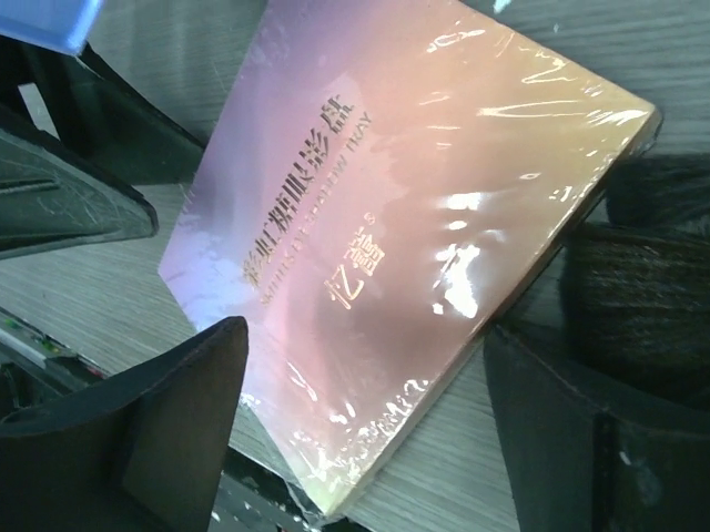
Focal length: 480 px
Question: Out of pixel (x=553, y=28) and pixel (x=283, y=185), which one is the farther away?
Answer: pixel (x=283, y=185)

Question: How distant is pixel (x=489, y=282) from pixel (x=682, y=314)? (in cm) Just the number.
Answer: 4.8

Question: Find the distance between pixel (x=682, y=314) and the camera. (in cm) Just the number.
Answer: 11.1

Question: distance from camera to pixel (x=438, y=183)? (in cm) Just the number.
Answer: 14.7

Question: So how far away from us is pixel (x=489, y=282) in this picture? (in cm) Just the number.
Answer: 13.7

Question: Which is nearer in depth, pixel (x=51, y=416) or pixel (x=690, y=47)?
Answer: pixel (x=51, y=416)

